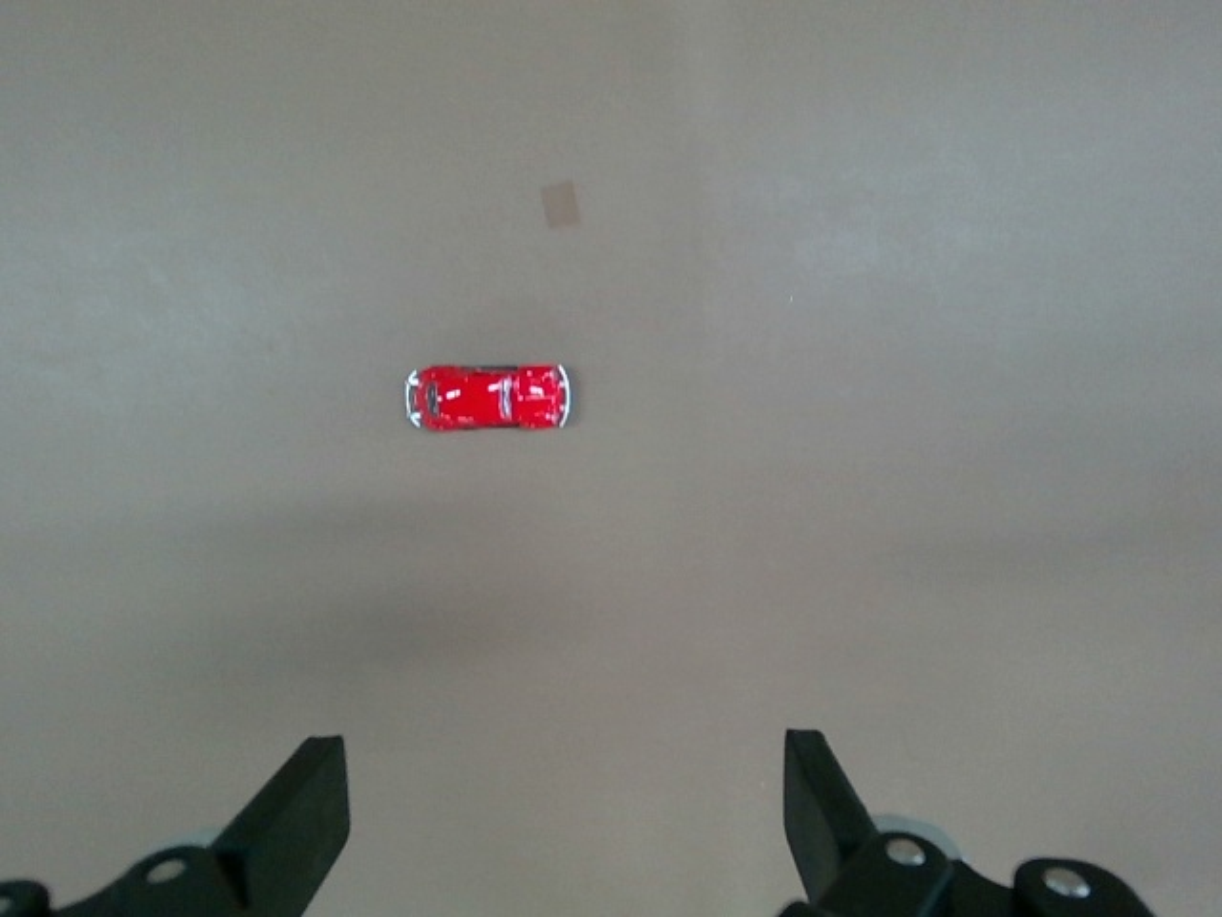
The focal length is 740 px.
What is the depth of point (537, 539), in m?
0.559
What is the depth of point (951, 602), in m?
0.570
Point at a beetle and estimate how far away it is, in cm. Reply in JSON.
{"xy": [487, 398], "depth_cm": 51.4}
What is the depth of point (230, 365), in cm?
53.4
